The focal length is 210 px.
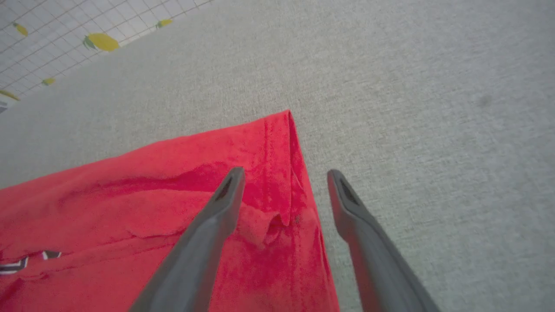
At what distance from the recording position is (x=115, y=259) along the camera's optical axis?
0.144 metres

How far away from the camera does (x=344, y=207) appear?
0.275 ft

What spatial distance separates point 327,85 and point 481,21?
0.411 ft

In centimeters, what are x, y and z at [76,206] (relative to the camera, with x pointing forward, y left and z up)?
(16.3, 15.9, -4.1)

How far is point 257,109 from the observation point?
168mm

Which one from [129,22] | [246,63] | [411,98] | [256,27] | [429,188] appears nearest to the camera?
[429,188]

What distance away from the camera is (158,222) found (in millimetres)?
140

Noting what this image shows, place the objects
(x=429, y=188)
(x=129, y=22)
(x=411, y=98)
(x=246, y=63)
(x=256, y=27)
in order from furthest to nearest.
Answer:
1. (x=129, y=22)
2. (x=256, y=27)
3. (x=246, y=63)
4. (x=411, y=98)
5. (x=429, y=188)

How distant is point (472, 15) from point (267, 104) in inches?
6.78

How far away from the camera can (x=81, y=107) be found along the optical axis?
257mm

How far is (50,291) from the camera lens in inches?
5.84

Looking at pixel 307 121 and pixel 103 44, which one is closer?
pixel 307 121

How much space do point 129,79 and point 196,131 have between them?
0.505 feet

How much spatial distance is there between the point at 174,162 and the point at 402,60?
0.586 feet

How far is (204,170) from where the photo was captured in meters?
0.144

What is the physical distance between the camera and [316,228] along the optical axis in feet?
0.384

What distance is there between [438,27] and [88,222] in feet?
0.998

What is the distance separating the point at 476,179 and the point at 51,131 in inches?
16.34

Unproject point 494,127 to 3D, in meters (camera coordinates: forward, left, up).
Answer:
(0.117, -0.123, 0.016)

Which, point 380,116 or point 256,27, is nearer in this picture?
point 380,116

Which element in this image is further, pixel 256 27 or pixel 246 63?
pixel 256 27

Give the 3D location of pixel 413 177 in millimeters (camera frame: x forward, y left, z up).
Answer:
(119, -76, -12)

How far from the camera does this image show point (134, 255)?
142mm
